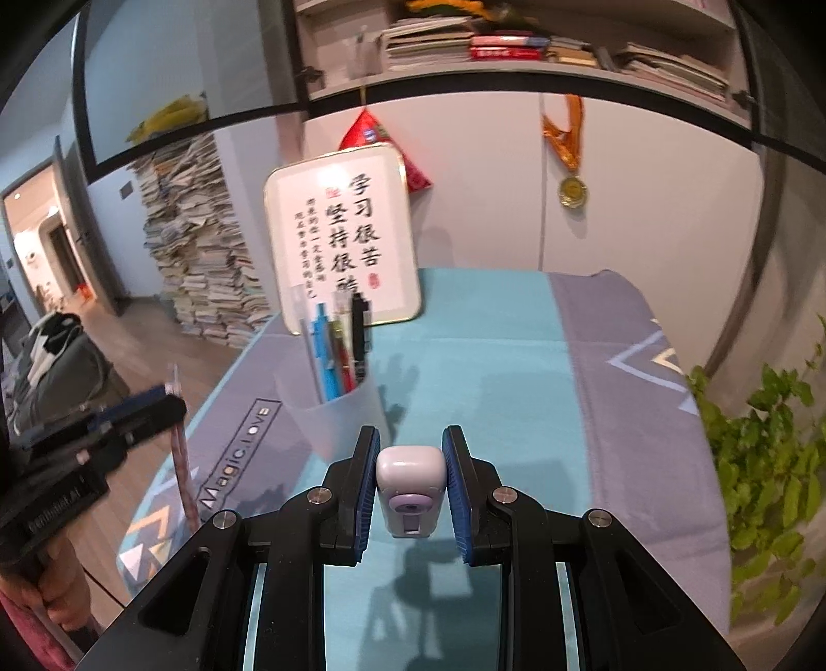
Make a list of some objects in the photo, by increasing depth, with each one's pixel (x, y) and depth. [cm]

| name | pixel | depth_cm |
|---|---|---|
| black pen | [360, 307] | 21.2 |
| translucent plastic pen cup | [332, 429] | 21.7 |
| blue pen | [323, 348] | 24.0 |
| white calligraphy sign | [340, 220] | 38.1 |
| gold medal | [572, 192] | 49.2 |
| red triangular pouch | [366, 130] | 49.3 |
| stacked paper pile | [194, 238] | 98.7 |

